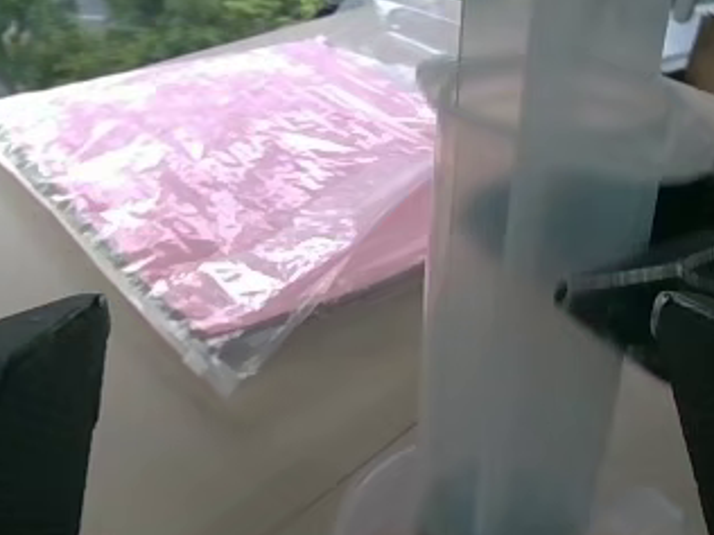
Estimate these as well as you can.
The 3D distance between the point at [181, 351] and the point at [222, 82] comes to 0.262 meters.
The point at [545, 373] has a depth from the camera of 0.154 meters.
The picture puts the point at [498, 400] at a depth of 0.158 meters.
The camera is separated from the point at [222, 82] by 0.593 meters.
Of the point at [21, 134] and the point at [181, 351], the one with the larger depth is the point at [21, 134].
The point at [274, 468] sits 0.352 meters from the camera.
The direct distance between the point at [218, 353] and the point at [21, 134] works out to 0.216 meters.
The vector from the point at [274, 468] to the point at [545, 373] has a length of 0.216 meters.
